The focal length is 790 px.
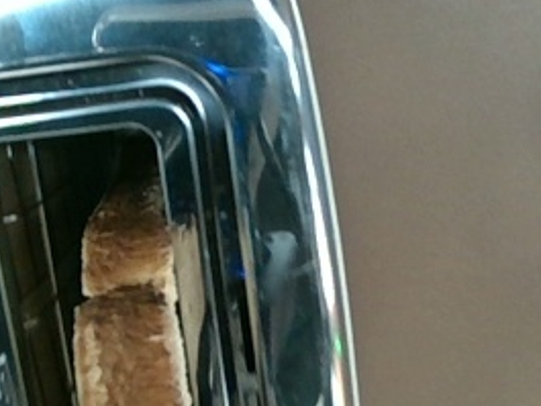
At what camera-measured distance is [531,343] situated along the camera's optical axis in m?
0.36

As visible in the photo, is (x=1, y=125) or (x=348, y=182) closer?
(x=1, y=125)

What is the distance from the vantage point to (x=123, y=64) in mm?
149

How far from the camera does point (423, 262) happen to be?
35.0 centimetres

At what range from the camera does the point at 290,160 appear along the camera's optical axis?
6.18 inches

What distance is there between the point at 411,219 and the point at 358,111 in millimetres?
52

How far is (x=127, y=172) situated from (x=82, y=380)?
56 millimetres

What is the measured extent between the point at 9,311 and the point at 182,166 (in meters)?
0.05

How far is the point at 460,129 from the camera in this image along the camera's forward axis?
0.34 metres

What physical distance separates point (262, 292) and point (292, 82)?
0.04 m

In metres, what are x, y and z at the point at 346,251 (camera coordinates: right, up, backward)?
(0.032, -0.021, -0.348)

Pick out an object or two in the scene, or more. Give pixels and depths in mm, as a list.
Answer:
- thin browned bread slice (135, 398): 132 mm

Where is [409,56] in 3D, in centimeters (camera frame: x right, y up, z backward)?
(5.6, 6.0, -32.9)

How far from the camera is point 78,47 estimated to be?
5.80 inches

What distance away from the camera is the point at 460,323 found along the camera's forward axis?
0.36m

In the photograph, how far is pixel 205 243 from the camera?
0.524ft

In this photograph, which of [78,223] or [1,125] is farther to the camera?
[78,223]

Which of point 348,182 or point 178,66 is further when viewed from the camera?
point 348,182
